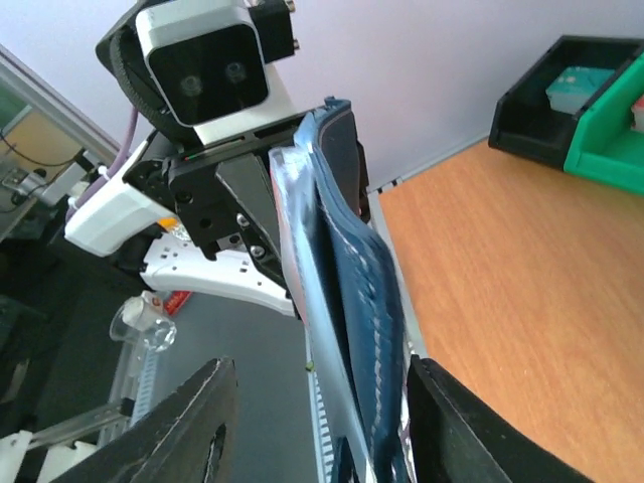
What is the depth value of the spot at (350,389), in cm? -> Maybe 7.8 cm.
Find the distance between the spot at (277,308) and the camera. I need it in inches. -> About 18.7 in.
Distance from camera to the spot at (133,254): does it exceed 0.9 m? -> nope
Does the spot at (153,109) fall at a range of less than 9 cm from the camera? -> nope
